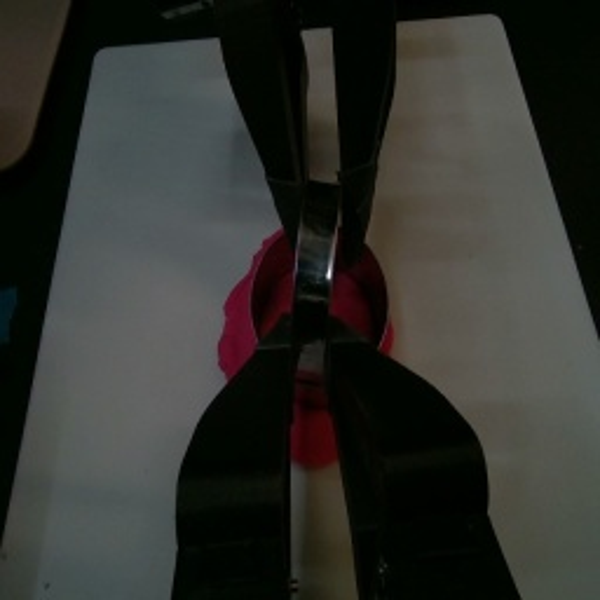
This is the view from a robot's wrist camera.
- the white cutting board at [141, 282] z-depth: 6.1in.
- measured depth of the spot at [3, 345]: 5.8in.
- the spot at [139, 254] camera distance: 6.2in.
